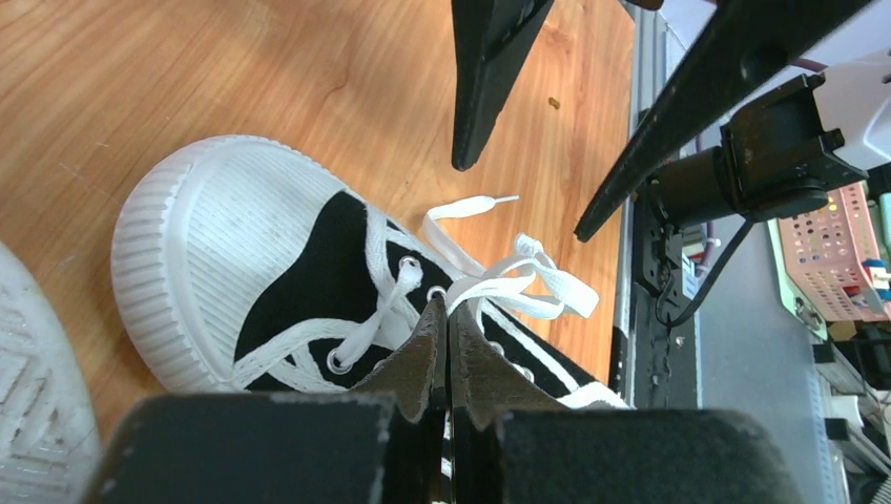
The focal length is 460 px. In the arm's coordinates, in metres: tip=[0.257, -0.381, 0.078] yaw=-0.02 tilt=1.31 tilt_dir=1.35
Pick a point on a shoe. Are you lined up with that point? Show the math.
Shoe: pixel (47, 422)
Spot straight below the gripper: (449, 309)
Error right in the picture ≈ -0.094 m
Error up in the picture ≈ -0.036 m
Picture right, in the arm's axes = (cos(yaw), sin(yaw)) = (cos(-0.02), sin(-0.02)) = (1.000, -0.020)
Picture up, in the arm's axes = (-sin(yaw), cos(yaw)) = (0.020, 1.000)
Move = error right * picture right + error up * picture up = -0.094 * (1.000, -0.020) + (-0.036) * (0.020, 1.000) = (-0.095, -0.034) m
Target = tip + move = (0.257, -0.381) + (-0.095, -0.034) = (0.162, -0.415) m
Length of the move = sqrt((-0.095)^2 + (-0.034)^2) = 0.101 m
Lined up (within 0.02 m)? 0.101 >= 0.02, so no
